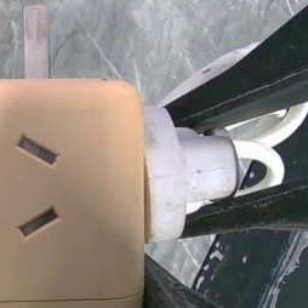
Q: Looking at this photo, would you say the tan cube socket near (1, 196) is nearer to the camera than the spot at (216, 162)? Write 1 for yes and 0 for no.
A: 1
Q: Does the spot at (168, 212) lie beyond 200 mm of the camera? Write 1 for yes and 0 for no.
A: 0
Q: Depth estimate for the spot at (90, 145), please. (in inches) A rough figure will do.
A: 4 in.
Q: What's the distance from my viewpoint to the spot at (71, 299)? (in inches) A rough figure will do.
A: It's about 4 in away.
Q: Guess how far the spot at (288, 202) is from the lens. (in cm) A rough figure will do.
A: Depth: 13 cm.
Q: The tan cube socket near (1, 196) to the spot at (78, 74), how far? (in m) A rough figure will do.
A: Roughly 0.22 m in a straight line.
